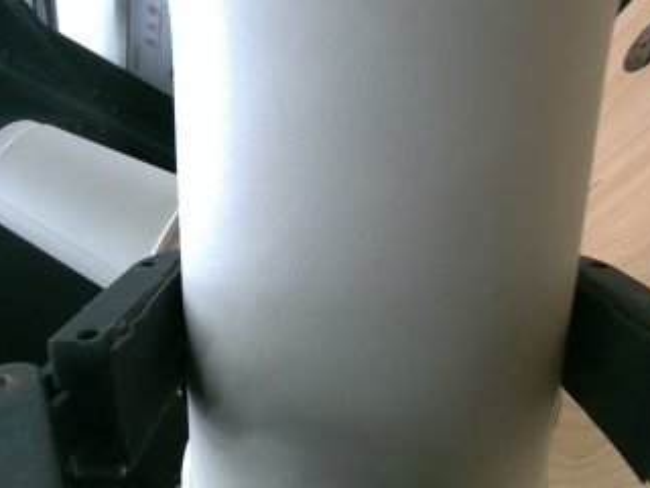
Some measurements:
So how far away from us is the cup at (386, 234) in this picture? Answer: Around 6.0 cm.
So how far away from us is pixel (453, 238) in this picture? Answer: Around 6.0 cm.
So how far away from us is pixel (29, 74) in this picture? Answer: Around 160.3 cm.
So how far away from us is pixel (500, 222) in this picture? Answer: Around 6.1 cm.
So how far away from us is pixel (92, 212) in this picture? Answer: Around 22.5 cm.
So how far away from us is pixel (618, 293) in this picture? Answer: Around 7.5 cm.
